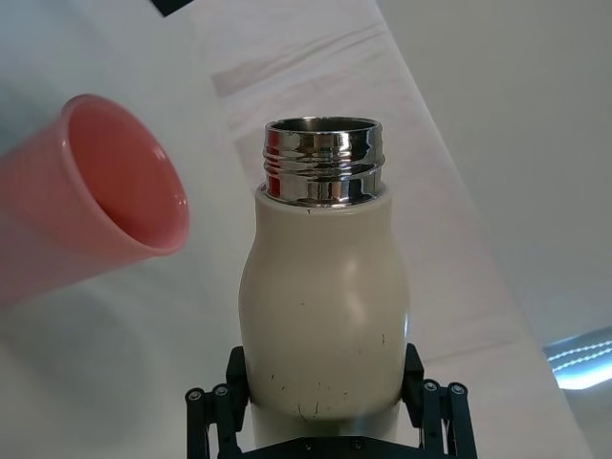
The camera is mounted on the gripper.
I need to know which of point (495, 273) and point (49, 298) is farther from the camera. point (495, 273)
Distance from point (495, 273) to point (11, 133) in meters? 0.566 meters
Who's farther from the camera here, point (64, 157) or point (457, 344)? point (457, 344)
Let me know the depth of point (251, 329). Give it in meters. 0.141 meters
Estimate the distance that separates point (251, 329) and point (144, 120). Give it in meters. 0.290 meters
